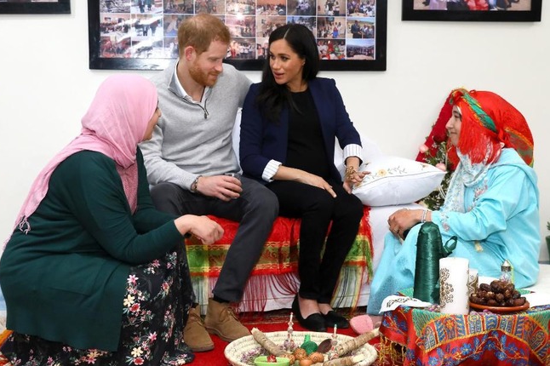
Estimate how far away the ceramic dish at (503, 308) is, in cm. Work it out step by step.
Edge pixels: (470, 308), (529, 307)
Actual size ≈ 17.8 cm
Size in the image = sqrt((529 - 470)^2 + (308 - 307)^2) = 59 px
Focal length ≈ 760 px
Distance = focal length * actual size / size in the image = 760 * 17.8 / 59 = 229.3 cm
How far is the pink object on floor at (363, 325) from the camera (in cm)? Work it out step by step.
Edge pixels: (350, 326), (372, 319)
Actual size ≈ 8.9 cm
Size in the image = sqrt((372 - 350)^2 + (326 - 319)^2) = 23 px
Distance = focal length * actual size / size in the image = 760 * 8.9 / 23 = 294.1 cm
